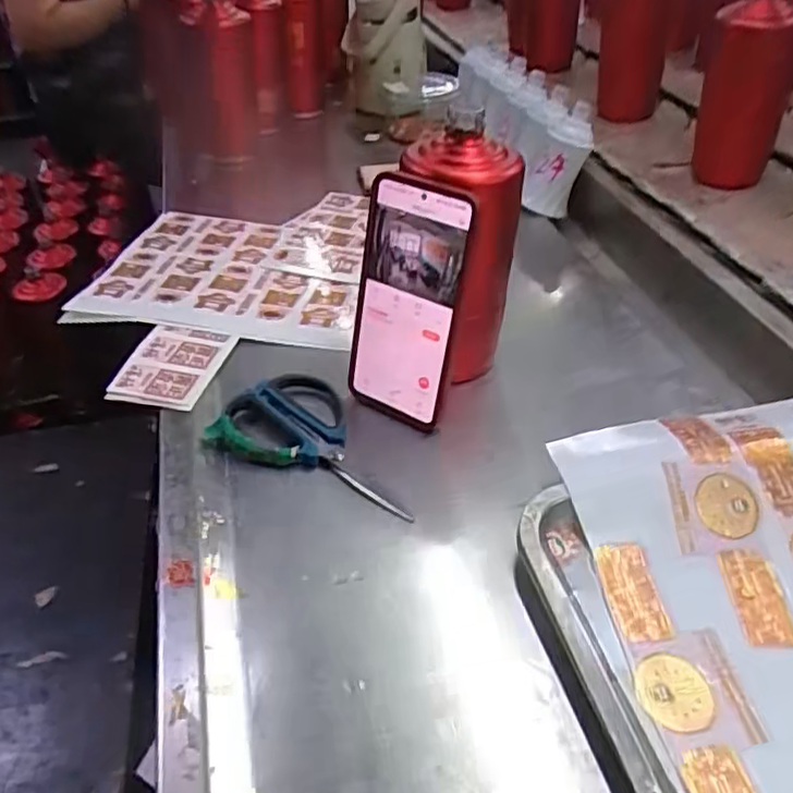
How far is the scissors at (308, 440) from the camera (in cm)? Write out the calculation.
Edges: (202, 438), (413, 517)
Physical size across the view ≈ 15.7 cm
Size in pixels = √((413 − 202)² + (517 − 438)²) = 225 px
Focal length ≈ 710 px
Depth = focal length × physical size / size in pixels = 710 × 15.7 / 225 = 49.5 cm
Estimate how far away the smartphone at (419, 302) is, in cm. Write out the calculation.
Edges: (426, 179), (387, 414)
Physical size across the view ≈ 16.5 cm
Size in pixels = √((426 − 387)² + (414 − 179)²) = 238 px
Depth = focal length × physical size / size in pixels = 710 × 16.5 / 238 = 49.2 cm
